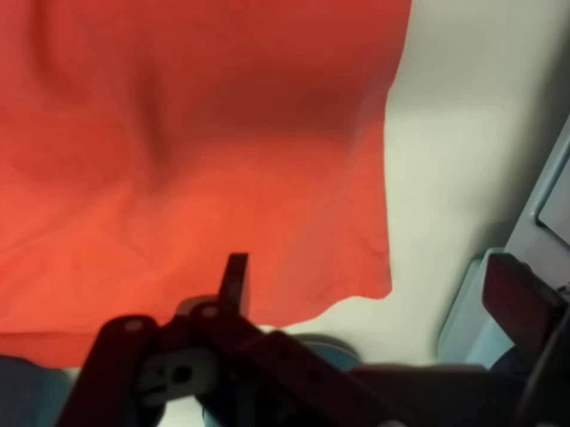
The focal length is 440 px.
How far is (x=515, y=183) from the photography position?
0.268 m

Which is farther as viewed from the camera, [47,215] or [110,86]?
[47,215]

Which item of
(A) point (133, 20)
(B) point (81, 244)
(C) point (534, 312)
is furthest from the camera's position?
(B) point (81, 244)

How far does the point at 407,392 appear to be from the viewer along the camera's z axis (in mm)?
89

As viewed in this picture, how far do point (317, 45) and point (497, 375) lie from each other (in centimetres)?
13.3

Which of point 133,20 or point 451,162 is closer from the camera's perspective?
point 133,20

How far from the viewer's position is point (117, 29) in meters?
0.152

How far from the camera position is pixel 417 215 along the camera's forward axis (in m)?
0.265

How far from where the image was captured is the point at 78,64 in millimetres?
154

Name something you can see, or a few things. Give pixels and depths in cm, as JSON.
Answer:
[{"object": "sweatshirt", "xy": [253, 196], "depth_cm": 20.9}]

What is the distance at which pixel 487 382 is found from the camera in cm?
9.2

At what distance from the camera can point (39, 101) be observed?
6.22 inches

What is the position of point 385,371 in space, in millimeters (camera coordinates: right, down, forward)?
(22, 35, 96)

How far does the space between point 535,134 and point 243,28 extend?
18.2 centimetres

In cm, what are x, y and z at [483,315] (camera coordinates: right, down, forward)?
(12.3, 6.3, 27.3)

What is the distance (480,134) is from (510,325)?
0.132m

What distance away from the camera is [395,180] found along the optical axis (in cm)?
24.6

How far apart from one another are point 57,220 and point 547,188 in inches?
9.20
